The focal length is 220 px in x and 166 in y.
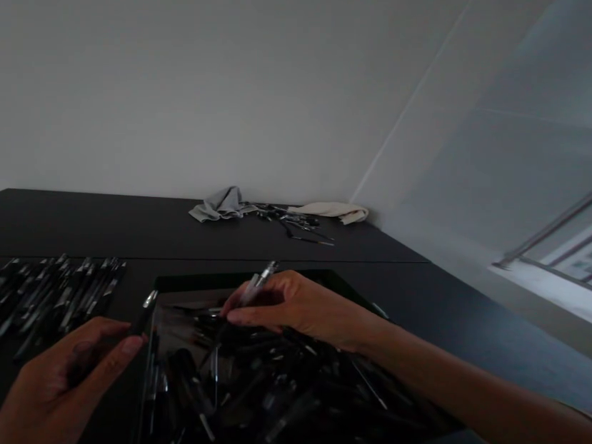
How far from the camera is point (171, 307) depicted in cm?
31.1

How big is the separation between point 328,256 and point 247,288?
43.7 cm

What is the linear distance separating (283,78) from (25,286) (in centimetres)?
146.4

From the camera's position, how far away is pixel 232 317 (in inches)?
7.42

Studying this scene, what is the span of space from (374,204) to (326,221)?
0.206 meters

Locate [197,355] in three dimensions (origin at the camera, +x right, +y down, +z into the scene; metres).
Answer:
(-0.121, 0.221, 0.263)

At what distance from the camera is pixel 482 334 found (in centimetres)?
62.2

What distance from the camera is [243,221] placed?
692 millimetres

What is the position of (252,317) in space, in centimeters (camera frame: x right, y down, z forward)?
(-3.7, 10.5, 18.6)

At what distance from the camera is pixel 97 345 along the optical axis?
0.132m

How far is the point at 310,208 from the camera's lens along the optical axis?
2.967 feet

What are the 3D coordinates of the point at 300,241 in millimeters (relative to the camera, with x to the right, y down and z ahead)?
(6, 72, 652)

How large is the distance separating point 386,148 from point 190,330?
937 mm

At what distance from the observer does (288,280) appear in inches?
8.46

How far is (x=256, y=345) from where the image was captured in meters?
0.300

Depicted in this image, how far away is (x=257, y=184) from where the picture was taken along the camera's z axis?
963 mm
